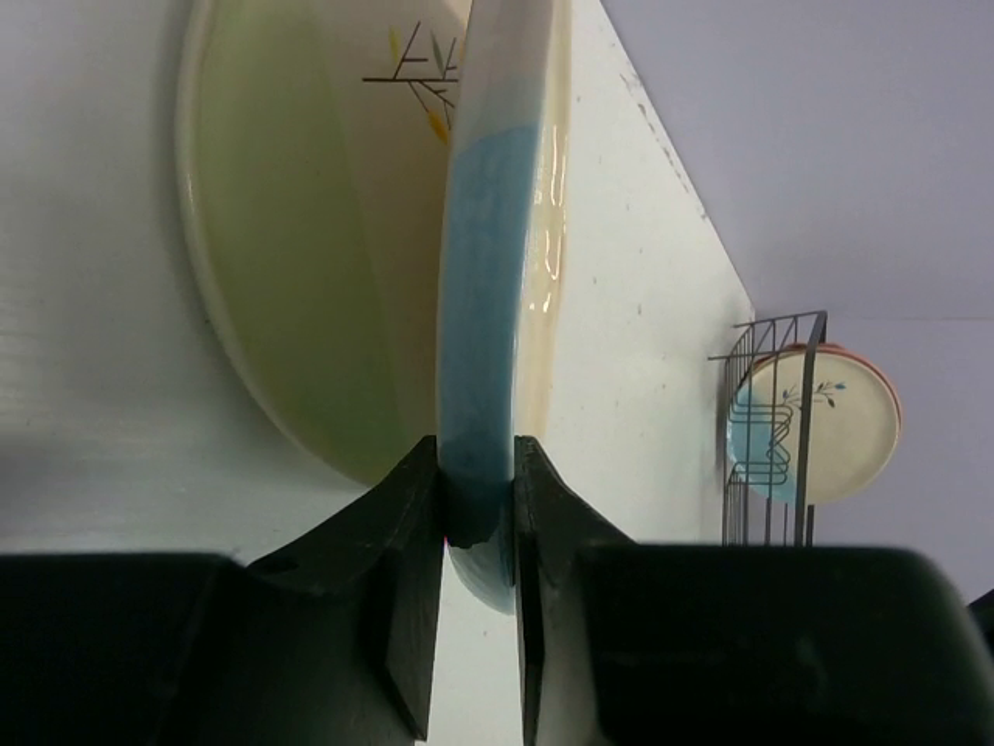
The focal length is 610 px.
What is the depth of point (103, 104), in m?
0.13
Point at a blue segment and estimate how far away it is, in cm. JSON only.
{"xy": [491, 182], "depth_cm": 10.0}
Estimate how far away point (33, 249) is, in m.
0.12
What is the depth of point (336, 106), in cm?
18.1
